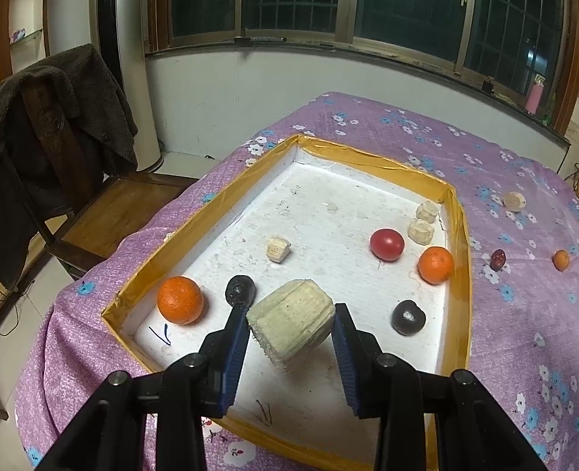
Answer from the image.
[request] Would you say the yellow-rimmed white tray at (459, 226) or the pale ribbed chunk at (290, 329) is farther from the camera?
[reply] The yellow-rimmed white tray.
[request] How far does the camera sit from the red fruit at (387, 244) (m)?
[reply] ~0.220 m.
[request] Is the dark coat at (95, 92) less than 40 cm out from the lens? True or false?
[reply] False.
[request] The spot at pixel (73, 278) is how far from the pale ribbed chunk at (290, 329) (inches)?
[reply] ~36.5 in.
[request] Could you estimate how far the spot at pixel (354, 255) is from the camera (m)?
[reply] ~0.235 m.
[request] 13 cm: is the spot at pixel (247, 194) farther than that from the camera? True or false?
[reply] True.
